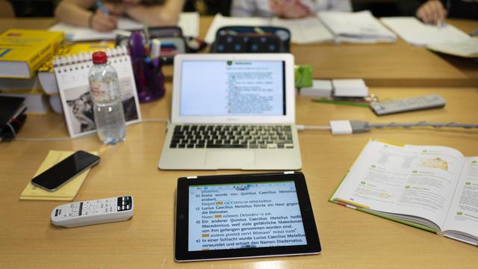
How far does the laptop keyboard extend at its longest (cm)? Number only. 26
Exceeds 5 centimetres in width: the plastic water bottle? Yes.
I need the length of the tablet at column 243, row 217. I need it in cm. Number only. 25
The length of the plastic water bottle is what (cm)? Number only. 21
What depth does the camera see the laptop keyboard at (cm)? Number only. 127
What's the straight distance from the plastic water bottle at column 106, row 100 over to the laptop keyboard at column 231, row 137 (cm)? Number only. 29
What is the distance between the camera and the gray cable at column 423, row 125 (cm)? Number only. 134
